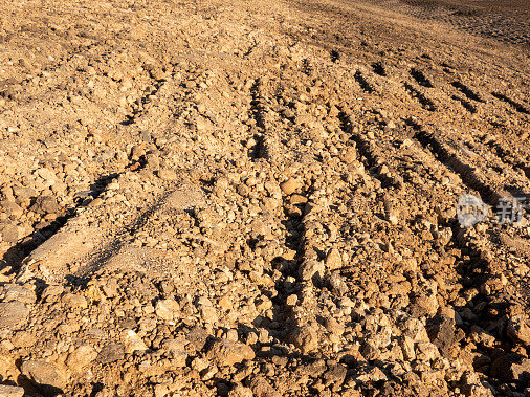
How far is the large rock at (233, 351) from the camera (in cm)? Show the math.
Opposite edges: (207, 353), (254, 353)
Physical size ≈ 26.3 cm
Apparent size = 254 − 207 = 47 px
Focal length ≈ 510 px
Distance from the camera = focal length × physical size ÷ apparent size = 510 × 26.3 ÷ 47 = 285.4 cm
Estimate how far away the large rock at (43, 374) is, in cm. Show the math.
Opposite edges: (22, 363), (64, 384)
Physical size ≈ 22.9 cm
Apparent size = √((64 − 22)² + (384 − 363)²) = 47 px
Distance from the camera = focal length × physical size ÷ apparent size = 510 × 22.9 ÷ 47 = 248.5 cm
